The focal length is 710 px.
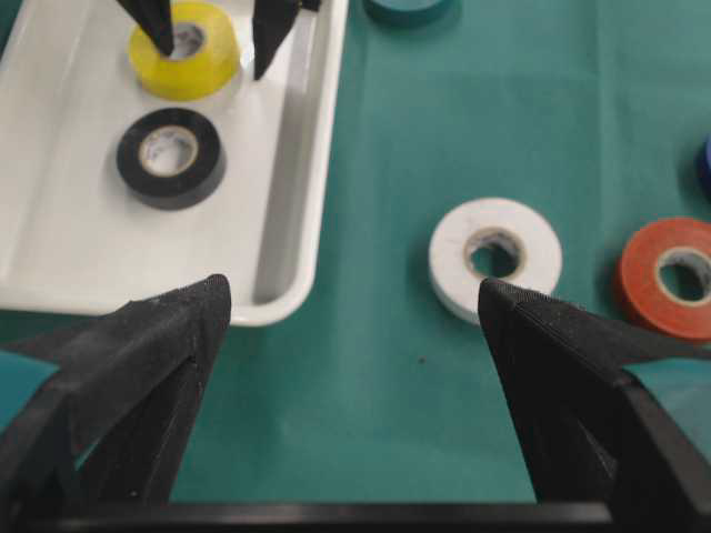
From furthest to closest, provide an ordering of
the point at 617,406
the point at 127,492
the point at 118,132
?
the point at 118,132
the point at 127,492
the point at 617,406

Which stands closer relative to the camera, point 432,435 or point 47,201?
point 432,435

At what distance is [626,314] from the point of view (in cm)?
41.9

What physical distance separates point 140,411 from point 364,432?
0.919 feet

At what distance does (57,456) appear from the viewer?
0.294 feet

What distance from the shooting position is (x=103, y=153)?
1.582ft

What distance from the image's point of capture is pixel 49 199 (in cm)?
47.1

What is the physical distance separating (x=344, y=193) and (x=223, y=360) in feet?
0.436

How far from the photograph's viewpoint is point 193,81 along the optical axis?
1.574ft

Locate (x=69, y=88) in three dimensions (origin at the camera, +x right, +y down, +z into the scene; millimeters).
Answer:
(-197, -124, 505)

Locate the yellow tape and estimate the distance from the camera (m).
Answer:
[212,61], 0.483 m

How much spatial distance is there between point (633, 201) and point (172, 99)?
317mm

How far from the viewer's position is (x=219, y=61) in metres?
0.484

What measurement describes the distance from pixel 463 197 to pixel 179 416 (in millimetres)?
349

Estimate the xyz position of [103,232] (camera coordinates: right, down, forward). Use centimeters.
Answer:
(-15.6, -1.9, 45.9)

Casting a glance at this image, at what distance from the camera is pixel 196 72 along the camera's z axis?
18.93 inches

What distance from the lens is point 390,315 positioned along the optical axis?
42.9cm

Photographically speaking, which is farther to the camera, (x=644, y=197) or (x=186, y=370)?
(x=644, y=197)
